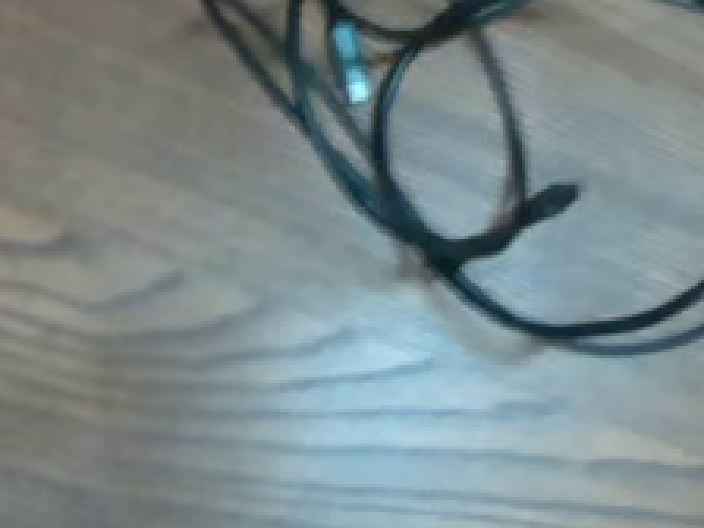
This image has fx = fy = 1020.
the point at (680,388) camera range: 37.9 cm
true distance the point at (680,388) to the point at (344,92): 16.9 cm
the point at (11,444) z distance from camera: 35.3 cm
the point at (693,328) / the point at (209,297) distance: 18.2 cm
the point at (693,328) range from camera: 38.3 cm
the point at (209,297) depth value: 36.6 cm
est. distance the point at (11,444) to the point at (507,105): 21.2 cm
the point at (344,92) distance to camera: 38.1 cm
